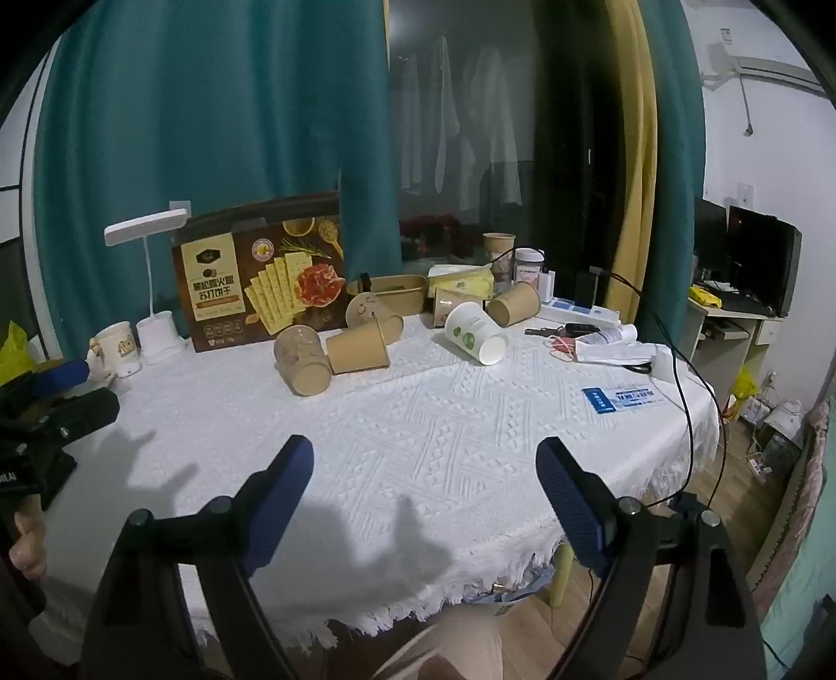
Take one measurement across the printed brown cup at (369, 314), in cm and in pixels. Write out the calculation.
Actual span ≈ 10.3 cm
Edge pixels: (348, 305), (403, 328)
Span in the image = sqrt((403 - 348)^2 + (328 - 305)^2) = 60 px
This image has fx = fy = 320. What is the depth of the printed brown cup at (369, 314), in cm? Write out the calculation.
Depth = focal length * actual span / span in the image = 320 * 10.3 / 60 = 54.9 cm
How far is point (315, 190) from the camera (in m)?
0.594
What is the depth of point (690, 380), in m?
0.366
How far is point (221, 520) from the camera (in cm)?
6.0
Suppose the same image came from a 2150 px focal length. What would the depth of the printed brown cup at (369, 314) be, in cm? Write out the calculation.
Depth = focal length * actual span / span in the image = 2150 * 10.3 / 60 = 369.1 cm
